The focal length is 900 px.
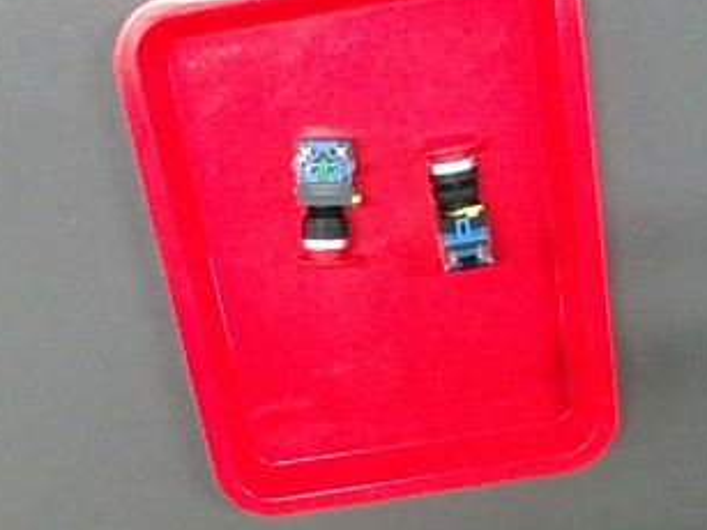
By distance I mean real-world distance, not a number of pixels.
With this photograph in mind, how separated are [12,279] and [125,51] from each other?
0.557 ft

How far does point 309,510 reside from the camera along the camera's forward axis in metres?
0.593

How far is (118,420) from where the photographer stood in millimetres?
601

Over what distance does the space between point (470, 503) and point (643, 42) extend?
32.3 cm

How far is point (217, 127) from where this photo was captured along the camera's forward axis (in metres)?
0.549

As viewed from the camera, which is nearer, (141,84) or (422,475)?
(141,84)

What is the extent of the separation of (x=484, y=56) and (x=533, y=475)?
0.270 meters

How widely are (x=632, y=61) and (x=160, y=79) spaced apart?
28.2 cm

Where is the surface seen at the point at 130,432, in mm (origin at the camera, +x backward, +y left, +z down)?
(-603, 152, 114)

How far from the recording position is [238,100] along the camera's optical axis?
54.5 centimetres

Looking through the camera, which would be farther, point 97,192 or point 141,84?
point 97,192

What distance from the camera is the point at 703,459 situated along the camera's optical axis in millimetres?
607

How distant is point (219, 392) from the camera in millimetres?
577

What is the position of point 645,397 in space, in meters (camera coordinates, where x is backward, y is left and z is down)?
(-0.596, -0.197, 0.089)

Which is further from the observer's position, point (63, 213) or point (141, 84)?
point (63, 213)

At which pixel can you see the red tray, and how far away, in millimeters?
(378, 388), 594 millimeters

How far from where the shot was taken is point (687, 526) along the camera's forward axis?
2.038 ft

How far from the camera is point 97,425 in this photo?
601 mm
